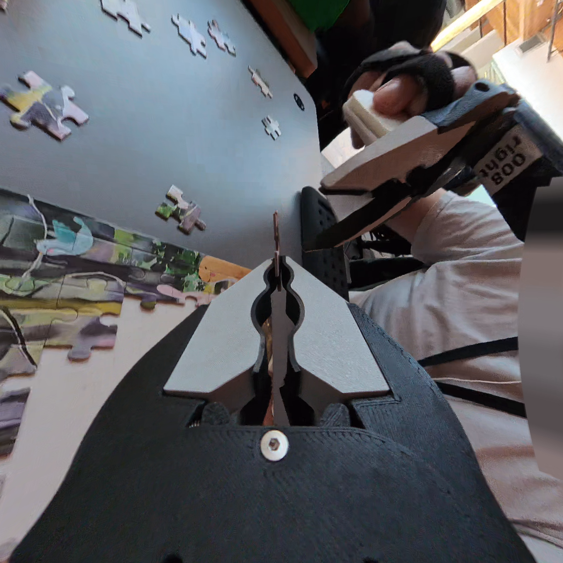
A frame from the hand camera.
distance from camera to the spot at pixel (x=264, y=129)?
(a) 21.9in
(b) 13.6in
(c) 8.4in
b
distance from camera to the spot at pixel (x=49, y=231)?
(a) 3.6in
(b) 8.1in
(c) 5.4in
c
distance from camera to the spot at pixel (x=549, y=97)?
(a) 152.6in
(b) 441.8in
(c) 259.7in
a
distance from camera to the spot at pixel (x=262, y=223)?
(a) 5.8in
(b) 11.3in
b
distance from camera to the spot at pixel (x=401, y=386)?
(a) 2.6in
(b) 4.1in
a
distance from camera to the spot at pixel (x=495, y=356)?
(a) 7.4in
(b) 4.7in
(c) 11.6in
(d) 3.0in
c
